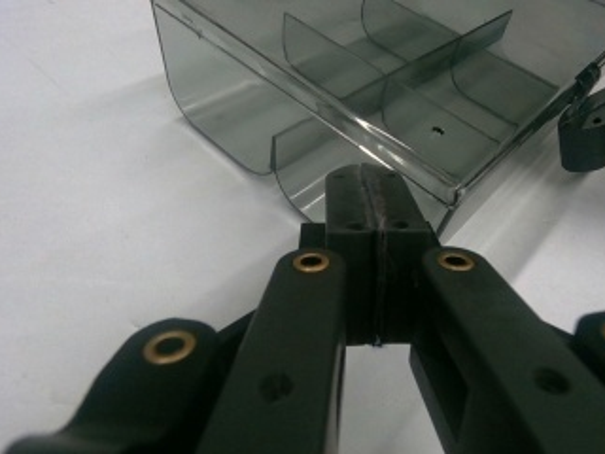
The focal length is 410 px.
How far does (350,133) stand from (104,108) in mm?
119

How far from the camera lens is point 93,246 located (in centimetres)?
13.3

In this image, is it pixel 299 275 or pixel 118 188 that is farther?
pixel 118 188

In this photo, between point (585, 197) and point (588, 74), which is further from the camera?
point (585, 197)

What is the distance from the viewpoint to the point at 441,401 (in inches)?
2.81

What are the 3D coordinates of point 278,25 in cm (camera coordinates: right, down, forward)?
(-1.0, -9.1, 18.6)

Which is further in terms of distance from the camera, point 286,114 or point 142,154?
point 142,154

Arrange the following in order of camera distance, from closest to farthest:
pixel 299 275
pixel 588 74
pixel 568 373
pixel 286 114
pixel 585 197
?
pixel 568 373
pixel 299 275
pixel 286 114
pixel 588 74
pixel 585 197

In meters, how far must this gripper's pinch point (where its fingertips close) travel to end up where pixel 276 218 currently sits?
0.046

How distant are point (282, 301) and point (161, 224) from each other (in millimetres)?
86

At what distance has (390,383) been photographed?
113 millimetres

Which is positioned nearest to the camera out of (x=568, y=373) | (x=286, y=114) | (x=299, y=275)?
(x=568, y=373)

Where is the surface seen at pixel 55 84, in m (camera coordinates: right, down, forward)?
(-0.102, -0.059, 0.179)

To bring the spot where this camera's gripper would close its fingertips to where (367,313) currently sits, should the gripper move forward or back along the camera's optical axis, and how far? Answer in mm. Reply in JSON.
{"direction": "back", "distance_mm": 25}

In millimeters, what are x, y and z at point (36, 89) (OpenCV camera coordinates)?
(-107, -56, 176)

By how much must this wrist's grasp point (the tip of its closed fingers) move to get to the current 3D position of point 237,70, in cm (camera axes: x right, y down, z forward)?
(-3.4, -4.3, 1.9)

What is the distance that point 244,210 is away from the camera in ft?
0.482

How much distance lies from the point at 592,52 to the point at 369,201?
19.3 centimetres

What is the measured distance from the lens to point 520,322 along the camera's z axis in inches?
2.31

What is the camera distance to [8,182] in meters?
0.145

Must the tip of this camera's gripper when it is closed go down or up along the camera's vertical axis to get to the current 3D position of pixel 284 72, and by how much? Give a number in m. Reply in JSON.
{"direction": "up", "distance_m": 0.037}

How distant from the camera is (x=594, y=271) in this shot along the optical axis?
0.145m

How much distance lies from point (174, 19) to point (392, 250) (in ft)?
0.353

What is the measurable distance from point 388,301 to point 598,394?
0.133ft

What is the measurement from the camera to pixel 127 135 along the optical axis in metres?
0.165

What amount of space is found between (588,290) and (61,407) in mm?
167

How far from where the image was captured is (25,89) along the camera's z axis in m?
0.175
